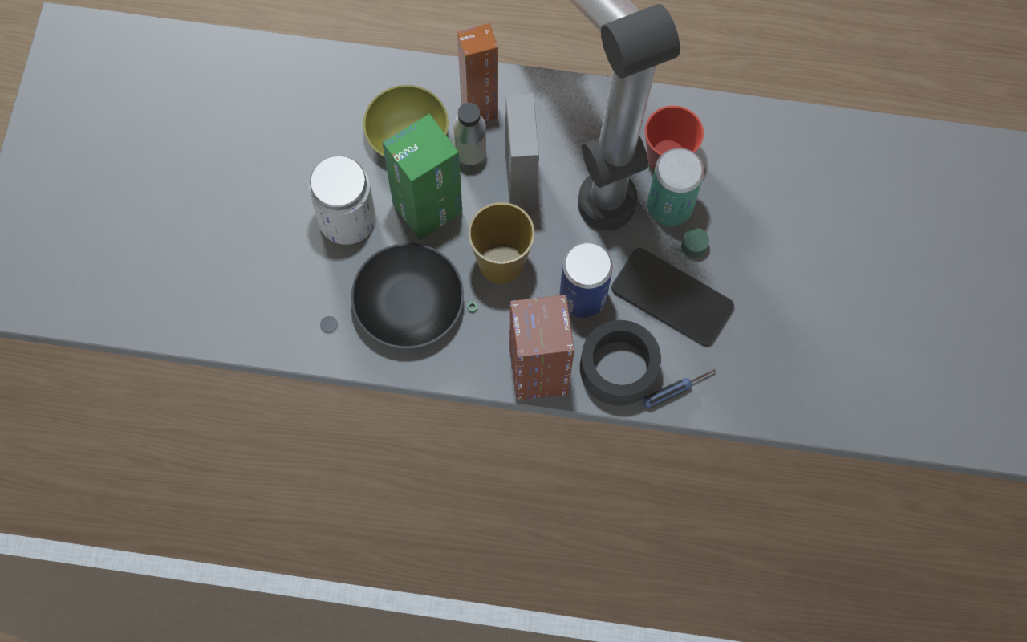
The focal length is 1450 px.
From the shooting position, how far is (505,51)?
313.5 centimetres

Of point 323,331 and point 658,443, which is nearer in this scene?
point 323,331

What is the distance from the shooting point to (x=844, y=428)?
1949mm

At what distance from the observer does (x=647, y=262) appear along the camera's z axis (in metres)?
2.02

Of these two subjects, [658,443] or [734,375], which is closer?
[734,375]

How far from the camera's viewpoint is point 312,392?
287.6 centimetres

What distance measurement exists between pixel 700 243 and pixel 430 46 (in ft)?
4.28

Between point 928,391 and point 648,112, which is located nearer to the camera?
point 928,391

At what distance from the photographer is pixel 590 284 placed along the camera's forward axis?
1.88m

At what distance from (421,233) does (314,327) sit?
197 mm

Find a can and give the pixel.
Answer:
(586, 278)

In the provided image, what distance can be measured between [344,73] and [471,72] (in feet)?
0.85

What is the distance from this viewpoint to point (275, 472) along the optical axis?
282.2 centimetres

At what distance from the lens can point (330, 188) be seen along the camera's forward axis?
1.92m

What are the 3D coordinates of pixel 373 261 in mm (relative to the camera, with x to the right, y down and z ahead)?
(-193, -83, 1995)

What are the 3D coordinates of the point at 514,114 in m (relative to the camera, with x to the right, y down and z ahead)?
(0.002, -0.272, 1.900)

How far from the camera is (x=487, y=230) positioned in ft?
6.51

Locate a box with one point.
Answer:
(541, 347)

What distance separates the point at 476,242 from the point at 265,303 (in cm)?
30.6
